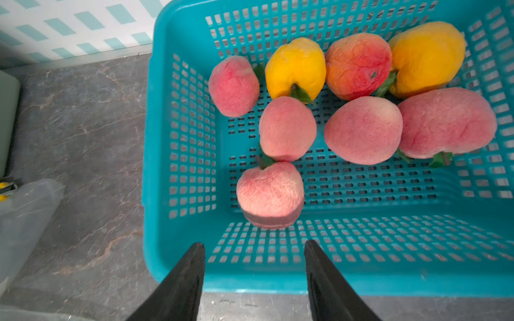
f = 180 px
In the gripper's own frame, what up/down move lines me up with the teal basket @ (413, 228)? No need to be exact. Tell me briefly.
It's 5 centimeters down in the gripper's frame.
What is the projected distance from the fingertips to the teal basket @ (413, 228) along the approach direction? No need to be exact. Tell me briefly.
7 centimeters from the fingertips.
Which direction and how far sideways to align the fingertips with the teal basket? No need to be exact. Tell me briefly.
16 centimeters right.
